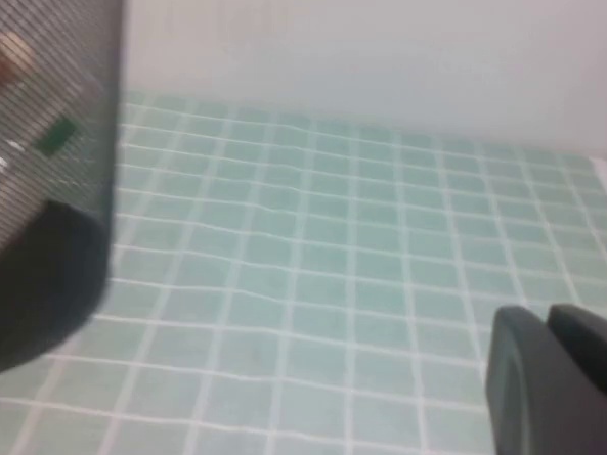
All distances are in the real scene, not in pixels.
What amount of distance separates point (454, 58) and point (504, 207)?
16.7cm

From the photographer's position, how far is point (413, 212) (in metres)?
0.61

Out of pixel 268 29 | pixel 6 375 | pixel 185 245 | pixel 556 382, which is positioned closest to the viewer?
pixel 556 382

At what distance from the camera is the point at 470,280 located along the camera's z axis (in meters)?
0.54

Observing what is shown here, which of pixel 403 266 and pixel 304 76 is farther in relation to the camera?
pixel 304 76

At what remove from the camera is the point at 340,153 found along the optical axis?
69.1 cm

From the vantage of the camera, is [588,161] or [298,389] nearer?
[298,389]

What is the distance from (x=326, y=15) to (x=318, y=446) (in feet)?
1.46

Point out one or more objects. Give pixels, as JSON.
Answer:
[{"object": "basket", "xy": [44, 187]}]

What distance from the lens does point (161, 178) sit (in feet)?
2.00

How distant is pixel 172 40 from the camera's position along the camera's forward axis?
26.78 inches

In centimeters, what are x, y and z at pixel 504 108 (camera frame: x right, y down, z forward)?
(22.4, -13.3, 69.9)

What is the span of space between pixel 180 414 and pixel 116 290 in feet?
0.42

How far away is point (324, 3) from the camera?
643mm

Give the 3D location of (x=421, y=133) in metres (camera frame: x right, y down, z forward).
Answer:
(0.139, -0.111, 0.735)

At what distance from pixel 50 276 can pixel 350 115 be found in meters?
0.40

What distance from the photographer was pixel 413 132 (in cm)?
73.4

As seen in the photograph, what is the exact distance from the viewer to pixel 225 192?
23.71 inches
